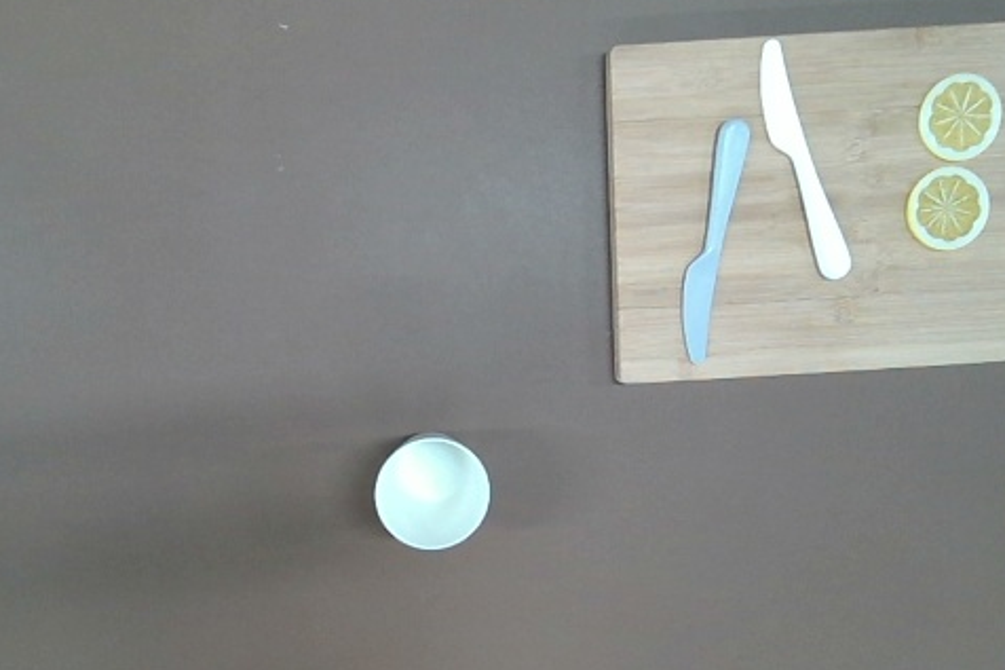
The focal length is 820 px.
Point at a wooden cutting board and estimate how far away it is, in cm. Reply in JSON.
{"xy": [984, 301], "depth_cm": 59.9}
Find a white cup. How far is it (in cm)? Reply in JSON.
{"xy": [431, 493], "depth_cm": 60.4}
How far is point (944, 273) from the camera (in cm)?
59.6
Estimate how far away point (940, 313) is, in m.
0.60
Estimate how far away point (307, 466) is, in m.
0.63
